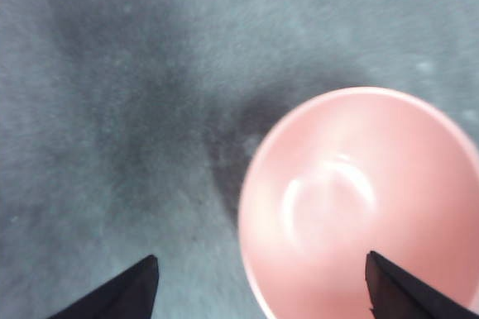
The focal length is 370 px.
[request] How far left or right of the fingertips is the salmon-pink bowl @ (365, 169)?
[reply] Right by 5.7 centimeters.
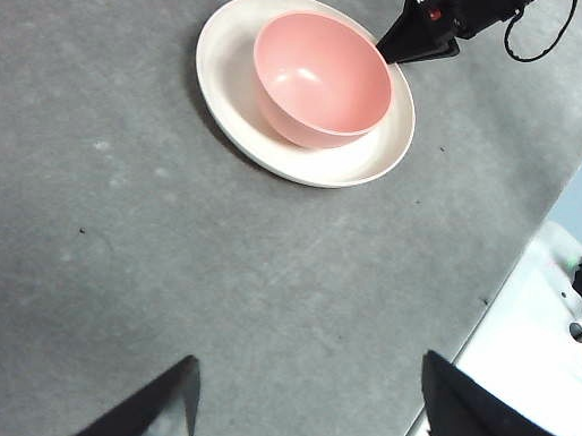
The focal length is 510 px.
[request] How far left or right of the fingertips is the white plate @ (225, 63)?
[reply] Left by 7.5 centimeters.
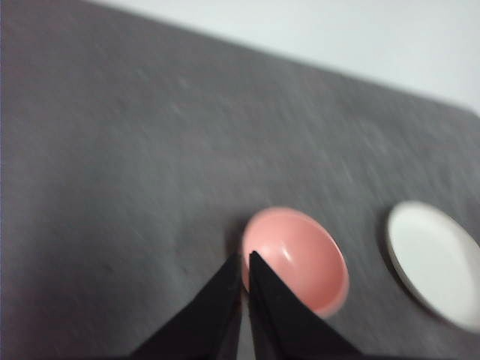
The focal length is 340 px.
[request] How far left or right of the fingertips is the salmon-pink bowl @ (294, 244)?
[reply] Right by 5.7 centimeters.
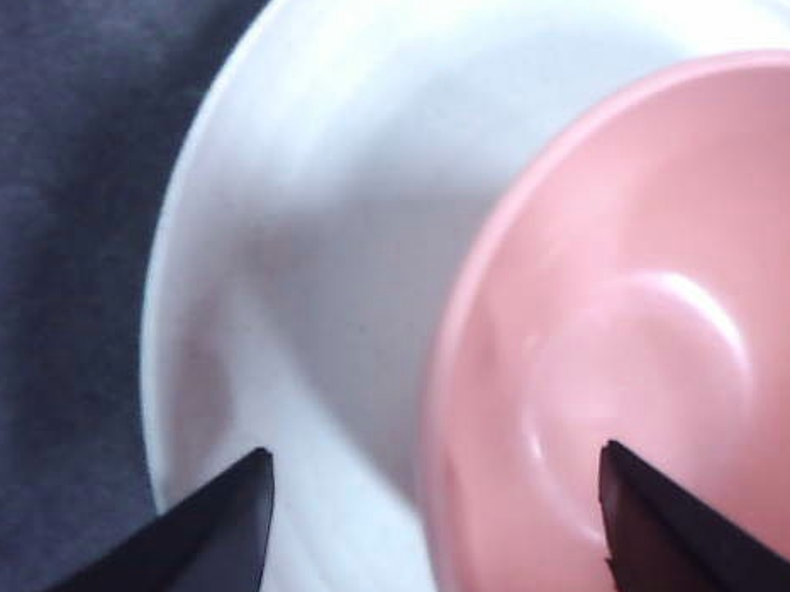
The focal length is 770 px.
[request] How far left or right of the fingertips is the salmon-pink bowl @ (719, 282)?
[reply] Right by 5.9 centimeters.
